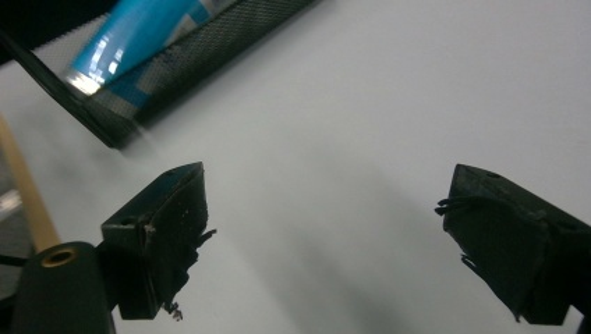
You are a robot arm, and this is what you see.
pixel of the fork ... no fork in view
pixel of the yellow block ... not visible
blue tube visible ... 1
